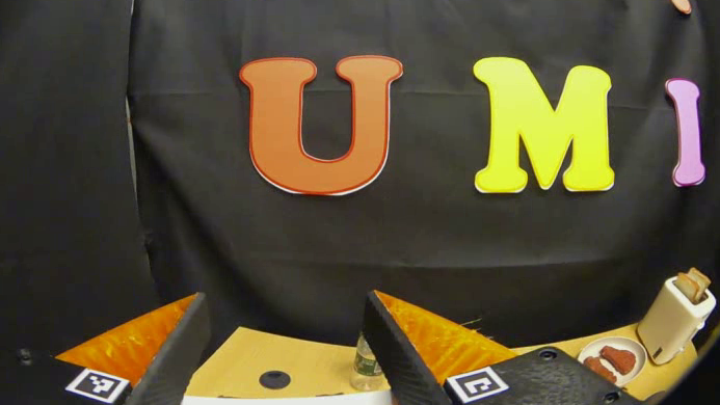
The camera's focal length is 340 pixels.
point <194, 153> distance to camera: 0.576 m
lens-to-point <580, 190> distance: 0.604 m
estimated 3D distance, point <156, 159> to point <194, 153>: 0.087 m
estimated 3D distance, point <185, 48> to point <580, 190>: 0.900 m
